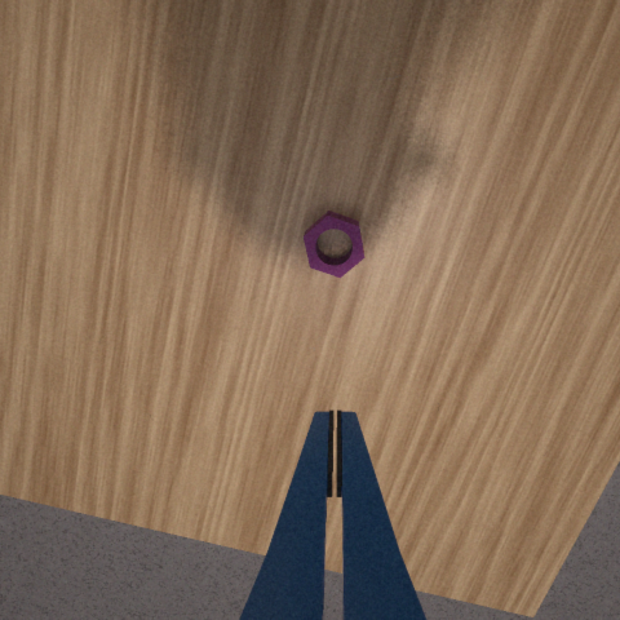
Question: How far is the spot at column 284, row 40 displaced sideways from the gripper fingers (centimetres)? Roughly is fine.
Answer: 2 centimetres left

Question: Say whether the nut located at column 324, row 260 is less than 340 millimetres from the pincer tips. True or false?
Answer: true

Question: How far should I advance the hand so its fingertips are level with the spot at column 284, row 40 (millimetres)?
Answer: about 158 millimetres

